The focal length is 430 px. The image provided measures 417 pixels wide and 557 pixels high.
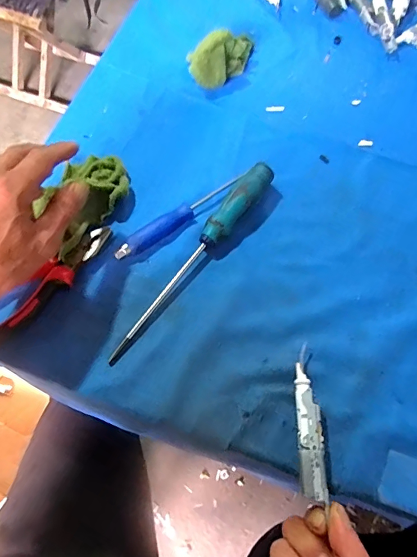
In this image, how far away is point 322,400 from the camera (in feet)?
1.215

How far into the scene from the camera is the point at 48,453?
0.483 metres

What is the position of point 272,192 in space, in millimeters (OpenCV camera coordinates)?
(69, -94, 462)

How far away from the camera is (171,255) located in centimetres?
43.4

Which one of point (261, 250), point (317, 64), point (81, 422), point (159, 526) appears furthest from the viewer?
point (159, 526)

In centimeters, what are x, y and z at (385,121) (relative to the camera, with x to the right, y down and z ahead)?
(21.2, -18.8, 51.0)

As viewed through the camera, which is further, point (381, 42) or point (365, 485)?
point (381, 42)

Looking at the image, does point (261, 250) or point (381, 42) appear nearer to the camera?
point (261, 250)

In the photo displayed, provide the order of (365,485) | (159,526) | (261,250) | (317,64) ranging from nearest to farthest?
(365,485), (261,250), (317,64), (159,526)

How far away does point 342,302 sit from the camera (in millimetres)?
409

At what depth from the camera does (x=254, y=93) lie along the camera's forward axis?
0.529m

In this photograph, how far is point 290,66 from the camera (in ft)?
1.794

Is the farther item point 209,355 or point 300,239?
point 300,239

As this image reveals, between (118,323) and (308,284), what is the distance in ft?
0.616

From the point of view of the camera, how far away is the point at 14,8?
44.96 inches

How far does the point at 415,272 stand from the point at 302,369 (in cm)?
16.1

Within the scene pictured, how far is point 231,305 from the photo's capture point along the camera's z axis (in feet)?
1.346

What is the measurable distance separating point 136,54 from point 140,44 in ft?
0.065

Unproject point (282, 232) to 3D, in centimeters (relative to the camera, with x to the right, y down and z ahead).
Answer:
(7.7, -4.9, 44.5)

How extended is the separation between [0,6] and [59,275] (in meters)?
1.064

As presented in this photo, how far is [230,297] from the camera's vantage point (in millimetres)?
415

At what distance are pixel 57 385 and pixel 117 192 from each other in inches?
7.79

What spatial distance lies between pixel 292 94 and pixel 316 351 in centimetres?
32.5
